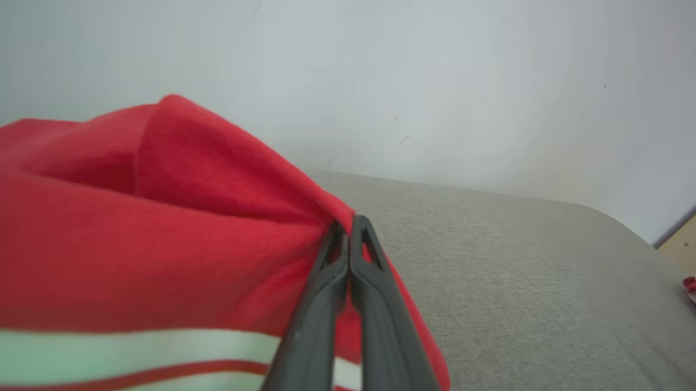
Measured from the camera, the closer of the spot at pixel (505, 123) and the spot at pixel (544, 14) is the spot at pixel (544, 14).
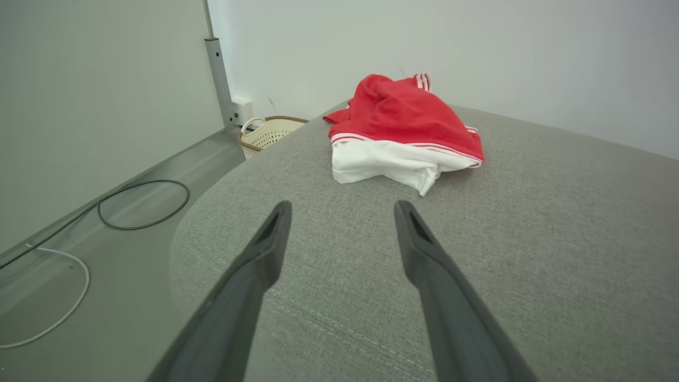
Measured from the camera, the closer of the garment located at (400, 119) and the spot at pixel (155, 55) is the garment located at (400, 119).
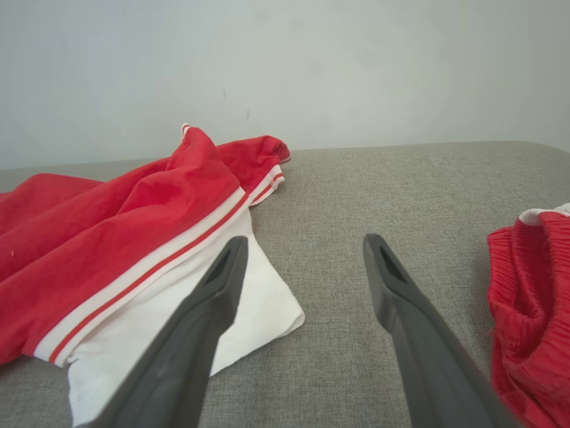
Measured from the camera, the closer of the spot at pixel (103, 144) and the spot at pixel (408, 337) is the spot at pixel (408, 337).
